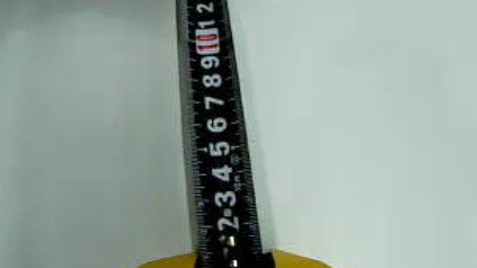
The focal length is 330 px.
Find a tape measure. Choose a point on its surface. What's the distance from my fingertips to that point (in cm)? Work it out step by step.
Where the fingertips would meet: pixel (243, 239), depth ≈ 12.5 cm
Tape measure: pixel (228, 242), depth ≈ 10.7 cm
Forward = object depth − fingertip depth = 10.7 − 12.5 = -1.8 cm
Right of the fingertips ≈ -0.6 cm
Down from the fingertips ≈ -0.8 cm
Straight-line distance = √(forward² + right² + down²) = √((-1.8)² + (-0.6)² + (-0.8)²) = 2.1 cm
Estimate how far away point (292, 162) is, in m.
0.140
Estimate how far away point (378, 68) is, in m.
0.156
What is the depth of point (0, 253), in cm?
12.5
